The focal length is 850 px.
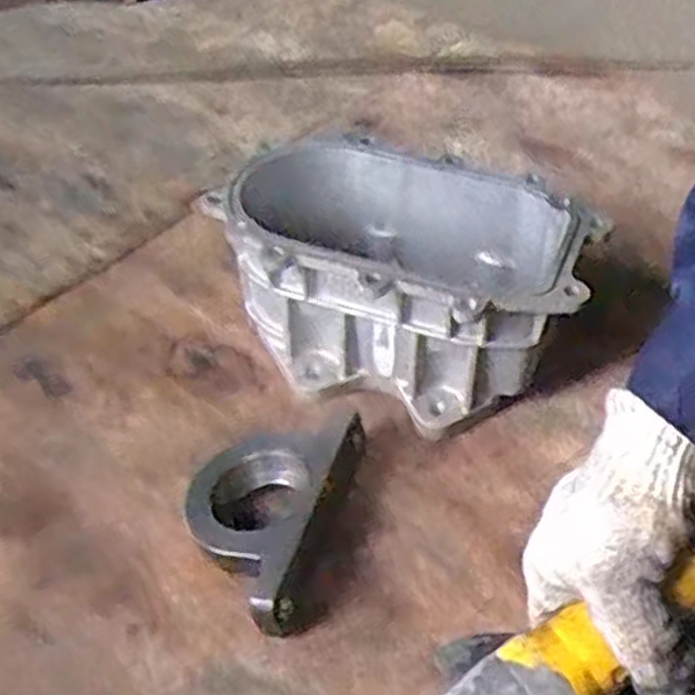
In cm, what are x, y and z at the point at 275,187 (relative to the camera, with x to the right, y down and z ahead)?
(-5.3, -12.2, 66.2)

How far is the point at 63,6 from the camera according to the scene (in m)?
1.173

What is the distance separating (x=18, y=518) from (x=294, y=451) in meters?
0.179

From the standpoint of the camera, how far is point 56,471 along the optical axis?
1.993 feet

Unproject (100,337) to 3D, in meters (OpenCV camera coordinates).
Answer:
(-0.190, -0.008, 0.699)

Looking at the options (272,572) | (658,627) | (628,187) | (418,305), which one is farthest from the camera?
(628,187)

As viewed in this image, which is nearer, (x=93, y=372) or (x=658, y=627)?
(x=658, y=627)

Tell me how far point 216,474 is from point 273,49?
654 mm

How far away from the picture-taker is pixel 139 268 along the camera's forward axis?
769 mm

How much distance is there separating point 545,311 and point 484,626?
199 millimetres

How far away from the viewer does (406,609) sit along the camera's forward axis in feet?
1.722

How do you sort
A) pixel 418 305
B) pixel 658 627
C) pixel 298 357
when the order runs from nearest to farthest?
1. pixel 658 627
2. pixel 418 305
3. pixel 298 357

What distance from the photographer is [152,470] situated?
23.80 inches

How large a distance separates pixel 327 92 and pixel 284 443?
1.728 feet

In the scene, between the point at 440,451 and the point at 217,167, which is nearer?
the point at 440,451

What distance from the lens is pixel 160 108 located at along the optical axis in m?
0.971

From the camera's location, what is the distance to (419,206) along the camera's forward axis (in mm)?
668

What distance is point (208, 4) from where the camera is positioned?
116.3cm

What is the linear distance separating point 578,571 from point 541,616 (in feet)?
0.126

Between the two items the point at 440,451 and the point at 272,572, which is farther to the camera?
the point at 440,451

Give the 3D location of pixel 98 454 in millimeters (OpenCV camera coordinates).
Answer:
(-168, 73, 617)

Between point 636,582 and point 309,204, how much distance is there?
417mm

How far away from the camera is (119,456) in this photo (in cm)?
61.5
